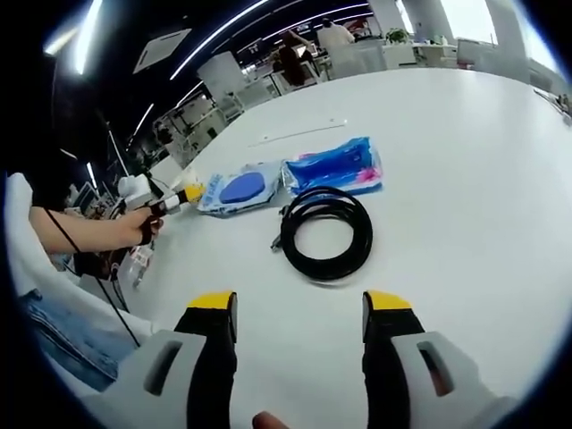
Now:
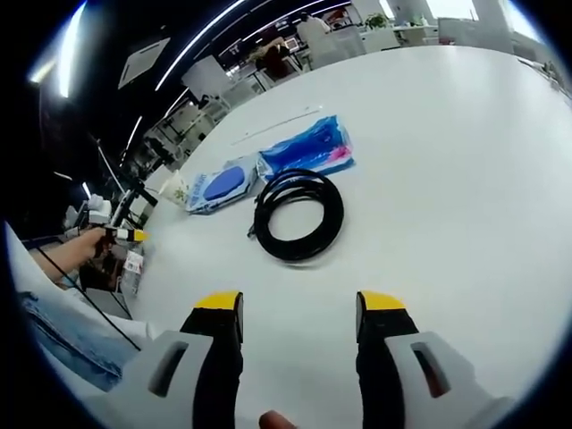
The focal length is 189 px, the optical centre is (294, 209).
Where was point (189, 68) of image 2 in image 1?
[206, 61]
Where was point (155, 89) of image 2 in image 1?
[170, 78]
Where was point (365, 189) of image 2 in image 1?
[392, 216]
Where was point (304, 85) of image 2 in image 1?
[326, 95]
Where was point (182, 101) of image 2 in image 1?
[195, 93]
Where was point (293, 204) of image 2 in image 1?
[320, 221]
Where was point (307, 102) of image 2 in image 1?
[331, 114]
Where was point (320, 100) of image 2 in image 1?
[344, 114]
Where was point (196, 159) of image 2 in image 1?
[209, 156]
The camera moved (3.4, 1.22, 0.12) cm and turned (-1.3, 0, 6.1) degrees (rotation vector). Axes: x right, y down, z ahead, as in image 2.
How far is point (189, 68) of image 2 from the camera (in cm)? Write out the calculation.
Match in image 1: (206, 61)
Lens distortion: too large to triangulate
Estimated depth ≈ 357.2 cm
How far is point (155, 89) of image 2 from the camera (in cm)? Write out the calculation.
Match in image 1: (170, 78)
Lens distortion: too large to triangulate
Estimated depth ≈ 329.8 cm
